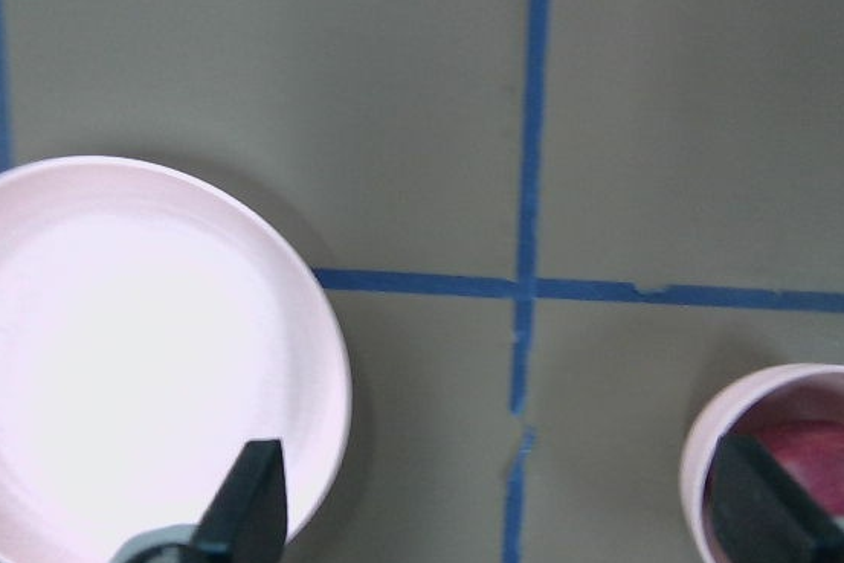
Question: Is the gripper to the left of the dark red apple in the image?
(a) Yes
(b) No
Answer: a

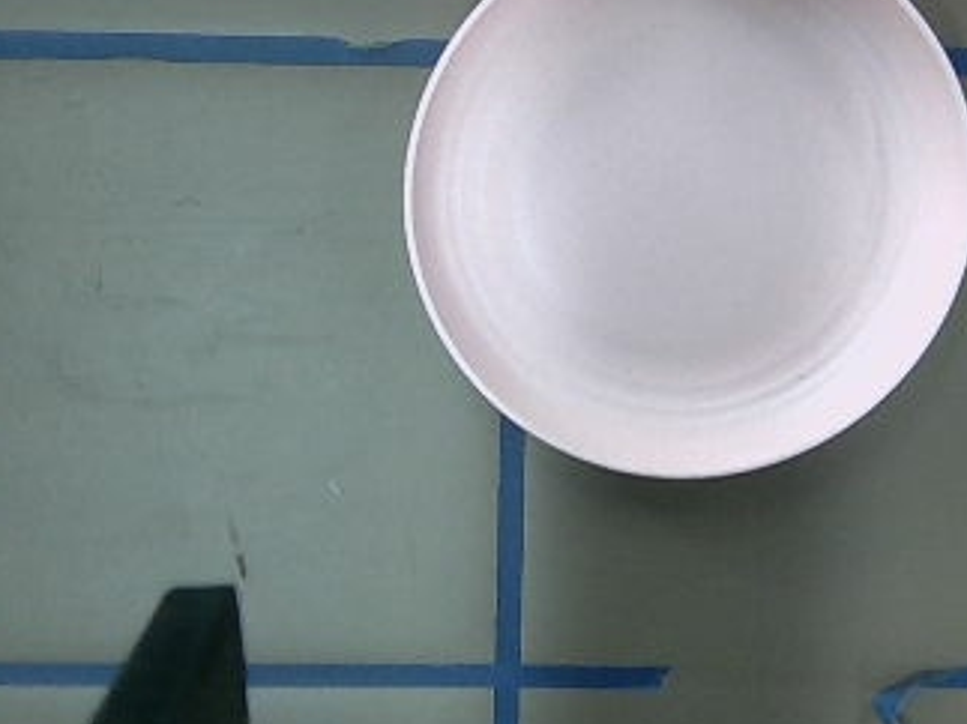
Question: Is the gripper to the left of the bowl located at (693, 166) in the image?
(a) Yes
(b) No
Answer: a

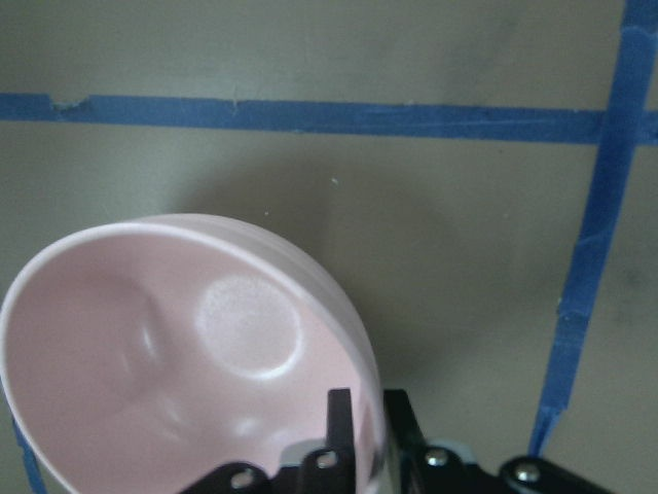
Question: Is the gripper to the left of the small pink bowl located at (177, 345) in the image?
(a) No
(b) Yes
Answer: a

